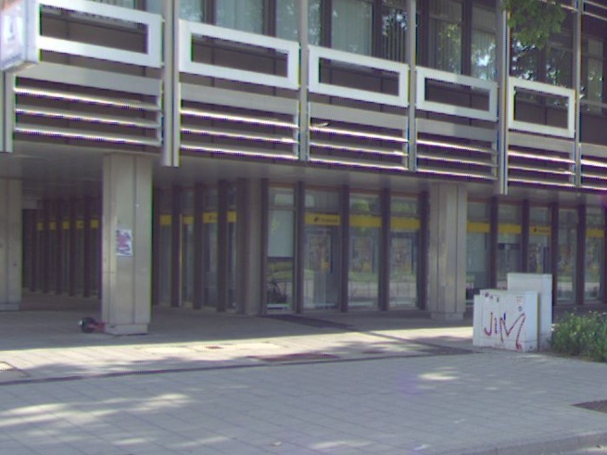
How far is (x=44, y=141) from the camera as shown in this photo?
16.1 metres

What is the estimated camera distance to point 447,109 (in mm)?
19003

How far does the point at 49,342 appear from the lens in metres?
15.8

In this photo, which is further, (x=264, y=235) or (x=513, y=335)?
(x=264, y=235)

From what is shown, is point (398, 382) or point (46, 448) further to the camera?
point (398, 382)

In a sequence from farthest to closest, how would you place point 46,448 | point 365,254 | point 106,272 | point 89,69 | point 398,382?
point 365,254, point 106,272, point 89,69, point 398,382, point 46,448

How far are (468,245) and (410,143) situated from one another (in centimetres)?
741

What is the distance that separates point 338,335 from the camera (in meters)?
16.9

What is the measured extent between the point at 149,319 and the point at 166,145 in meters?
5.25

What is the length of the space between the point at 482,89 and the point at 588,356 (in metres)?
8.46

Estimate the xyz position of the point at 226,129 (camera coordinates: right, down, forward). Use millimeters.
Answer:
(-1241, -1605, 16495)

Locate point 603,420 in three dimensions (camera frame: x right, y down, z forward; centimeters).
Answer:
(292, 182, 863)

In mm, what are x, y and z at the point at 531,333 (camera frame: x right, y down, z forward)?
(3853, 1731, 15272)

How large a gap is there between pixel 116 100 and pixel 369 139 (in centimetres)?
572

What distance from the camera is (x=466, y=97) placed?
2067 centimetres

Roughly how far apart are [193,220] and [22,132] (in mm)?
7971

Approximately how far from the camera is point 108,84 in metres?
15.4

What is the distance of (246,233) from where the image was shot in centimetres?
2152

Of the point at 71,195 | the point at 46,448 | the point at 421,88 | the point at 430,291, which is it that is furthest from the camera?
the point at 71,195

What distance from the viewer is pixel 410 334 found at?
17.5m

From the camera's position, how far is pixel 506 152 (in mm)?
19731

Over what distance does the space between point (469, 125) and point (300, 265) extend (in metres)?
6.77

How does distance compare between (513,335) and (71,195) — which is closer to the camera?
(513,335)
